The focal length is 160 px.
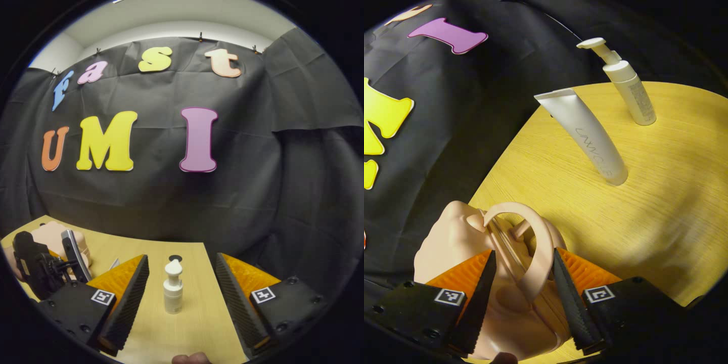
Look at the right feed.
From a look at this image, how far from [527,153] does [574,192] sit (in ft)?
0.690

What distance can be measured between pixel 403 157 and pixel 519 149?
356mm

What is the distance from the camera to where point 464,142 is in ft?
1.349

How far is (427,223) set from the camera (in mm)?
425

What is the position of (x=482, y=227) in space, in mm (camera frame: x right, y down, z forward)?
(-73, 61, 171)

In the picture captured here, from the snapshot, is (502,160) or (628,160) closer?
(628,160)

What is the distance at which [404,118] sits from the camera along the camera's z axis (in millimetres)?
277

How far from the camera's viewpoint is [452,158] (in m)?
0.407

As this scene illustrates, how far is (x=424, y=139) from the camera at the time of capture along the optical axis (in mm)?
336

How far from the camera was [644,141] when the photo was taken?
22.9cm

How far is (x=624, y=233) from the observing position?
18.6 centimetres

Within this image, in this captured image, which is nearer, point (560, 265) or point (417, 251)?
point (560, 265)

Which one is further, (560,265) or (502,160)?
(502,160)

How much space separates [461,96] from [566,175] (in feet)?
1.247

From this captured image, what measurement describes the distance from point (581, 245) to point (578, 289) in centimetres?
14.7

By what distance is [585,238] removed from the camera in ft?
0.712

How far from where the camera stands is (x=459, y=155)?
41.7cm

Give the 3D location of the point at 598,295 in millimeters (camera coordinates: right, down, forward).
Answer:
(31, 67, 61)

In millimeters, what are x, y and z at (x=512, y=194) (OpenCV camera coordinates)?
(-81, 34, 380)

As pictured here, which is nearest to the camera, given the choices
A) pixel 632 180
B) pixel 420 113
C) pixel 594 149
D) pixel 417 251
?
pixel 594 149

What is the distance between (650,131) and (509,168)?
0.365 m

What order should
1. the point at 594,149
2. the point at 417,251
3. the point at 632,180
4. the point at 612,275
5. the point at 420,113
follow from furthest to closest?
1. the point at 417,251
2. the point at 420,113
3. the point at 632,180
4. the point at 594,149
5. the point at 612,275

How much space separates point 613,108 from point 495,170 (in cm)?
39.0
